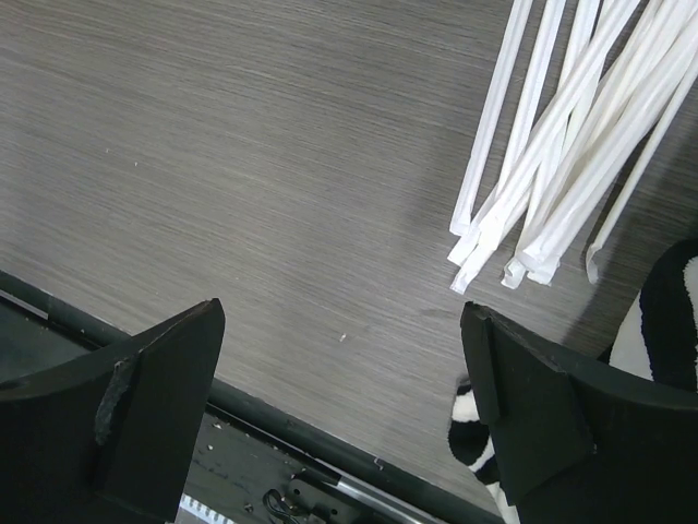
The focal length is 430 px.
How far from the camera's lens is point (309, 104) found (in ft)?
1.12

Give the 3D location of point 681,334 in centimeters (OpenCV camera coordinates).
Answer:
(17.4, 3.9, 22.3)

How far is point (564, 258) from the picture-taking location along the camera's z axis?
1.012 feet

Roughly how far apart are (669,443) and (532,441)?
1.76 inches

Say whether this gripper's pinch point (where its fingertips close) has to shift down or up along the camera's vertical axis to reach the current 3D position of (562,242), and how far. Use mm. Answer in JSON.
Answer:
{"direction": "up", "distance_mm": 30}

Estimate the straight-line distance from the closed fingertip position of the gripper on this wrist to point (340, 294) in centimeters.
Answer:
21.5

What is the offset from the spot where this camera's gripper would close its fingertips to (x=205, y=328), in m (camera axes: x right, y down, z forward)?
(-0.042, 0.003, -0.017)

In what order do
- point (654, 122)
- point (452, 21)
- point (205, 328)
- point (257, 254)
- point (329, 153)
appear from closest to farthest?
point (205, 328) → point (654, 122) → point (452, 21) → point (329, 153) → point (257, 254)

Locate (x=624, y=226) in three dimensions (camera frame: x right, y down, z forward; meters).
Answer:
(0.190, -0.024, 0.294)

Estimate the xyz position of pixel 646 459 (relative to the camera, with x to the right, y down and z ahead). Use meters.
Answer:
(0.042, 0.028, 0.060)

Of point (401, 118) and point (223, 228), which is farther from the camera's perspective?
point (223, 228)

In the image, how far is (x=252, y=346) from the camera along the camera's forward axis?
39.9cm

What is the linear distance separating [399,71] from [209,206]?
0.654ft

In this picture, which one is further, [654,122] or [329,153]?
[329,153]

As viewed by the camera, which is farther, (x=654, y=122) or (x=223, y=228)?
(x=223, y=228)

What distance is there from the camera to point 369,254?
0.35 m

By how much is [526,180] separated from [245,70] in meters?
0.24

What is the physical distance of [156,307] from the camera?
1.387 ft

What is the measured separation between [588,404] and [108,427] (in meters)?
0.09

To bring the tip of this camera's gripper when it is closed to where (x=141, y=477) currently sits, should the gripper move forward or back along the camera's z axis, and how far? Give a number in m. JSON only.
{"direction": "back", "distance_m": 0.056}

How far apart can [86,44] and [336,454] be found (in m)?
0.45

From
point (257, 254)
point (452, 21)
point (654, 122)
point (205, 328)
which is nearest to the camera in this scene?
point (205, 328)

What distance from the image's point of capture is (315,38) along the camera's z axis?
1.082 feet

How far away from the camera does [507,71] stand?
294mm

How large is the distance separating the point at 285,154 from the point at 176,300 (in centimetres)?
18.2

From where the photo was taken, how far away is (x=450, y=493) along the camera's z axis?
375mm

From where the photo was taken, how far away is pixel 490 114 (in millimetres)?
302
